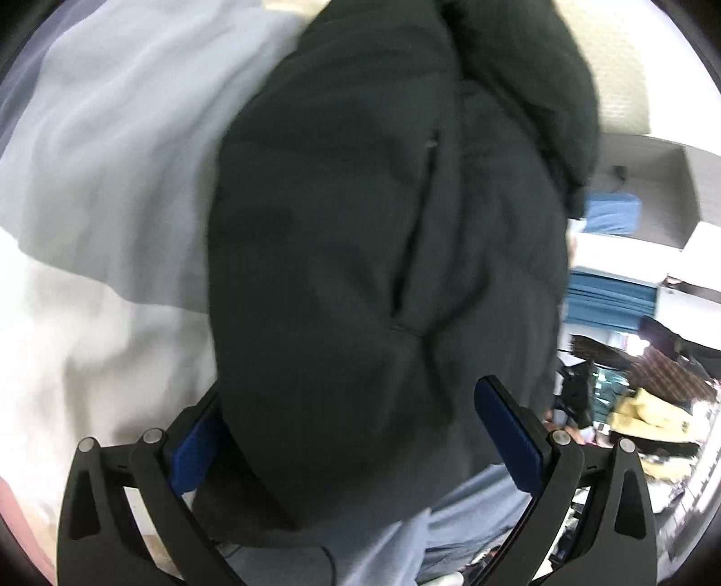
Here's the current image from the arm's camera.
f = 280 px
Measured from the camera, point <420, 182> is 10.6 centimeters away.
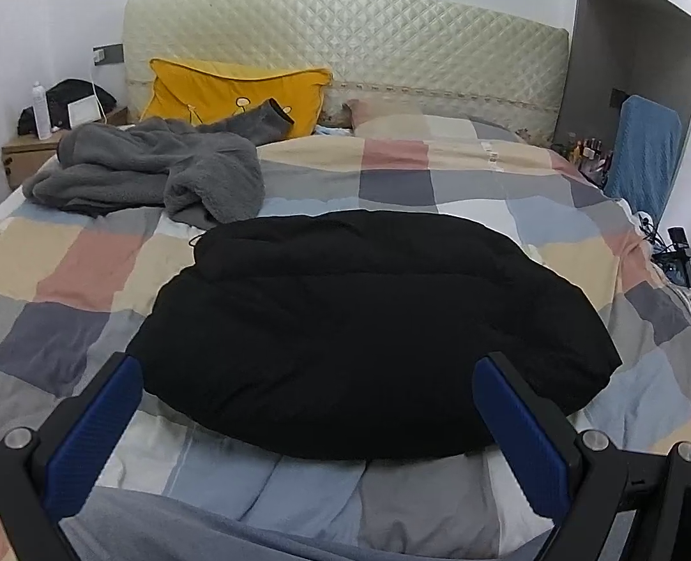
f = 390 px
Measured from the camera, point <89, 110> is 115.9 centimeters away.
